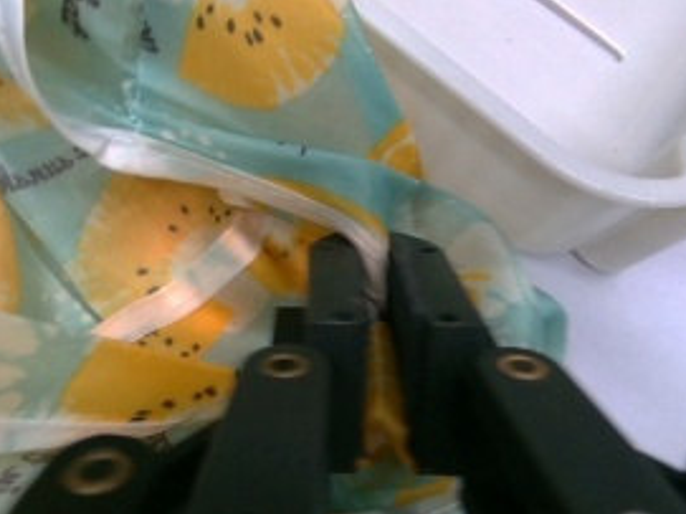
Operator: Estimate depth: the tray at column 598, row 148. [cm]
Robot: Roughly 13.7 cm from the viewpoint.
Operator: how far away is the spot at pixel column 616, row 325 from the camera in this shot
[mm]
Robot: Looks like 123 mm.
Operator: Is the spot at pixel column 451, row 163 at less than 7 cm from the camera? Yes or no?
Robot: no
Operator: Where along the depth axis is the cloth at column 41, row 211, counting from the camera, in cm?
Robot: The camera is 9.4 cm from the cloth at column 41, row 211.
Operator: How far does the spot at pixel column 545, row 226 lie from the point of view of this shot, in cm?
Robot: About 10.5 cm from the camera.
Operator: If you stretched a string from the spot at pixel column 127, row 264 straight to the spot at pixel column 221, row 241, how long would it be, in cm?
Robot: My estimate is 1.7 cm.
